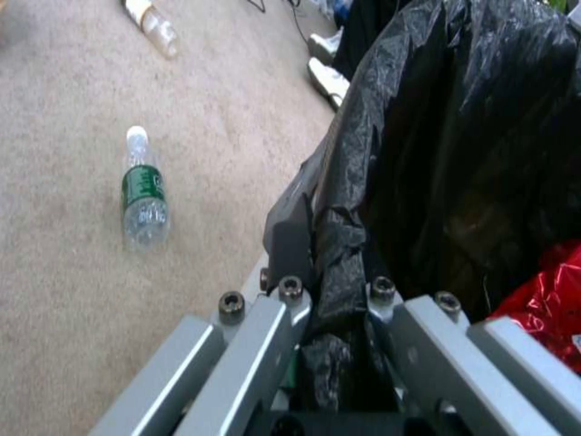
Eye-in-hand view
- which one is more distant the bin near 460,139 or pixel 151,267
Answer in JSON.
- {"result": "pixel 151,267"}
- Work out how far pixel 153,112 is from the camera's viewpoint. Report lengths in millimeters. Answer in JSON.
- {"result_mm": 605}
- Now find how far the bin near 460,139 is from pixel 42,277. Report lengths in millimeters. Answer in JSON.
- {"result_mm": 442}
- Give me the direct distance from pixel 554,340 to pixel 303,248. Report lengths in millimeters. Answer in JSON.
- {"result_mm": 180}
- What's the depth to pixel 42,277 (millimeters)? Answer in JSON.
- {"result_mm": 347}
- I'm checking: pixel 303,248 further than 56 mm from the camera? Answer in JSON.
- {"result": true}
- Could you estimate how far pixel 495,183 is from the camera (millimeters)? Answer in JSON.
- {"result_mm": 194}
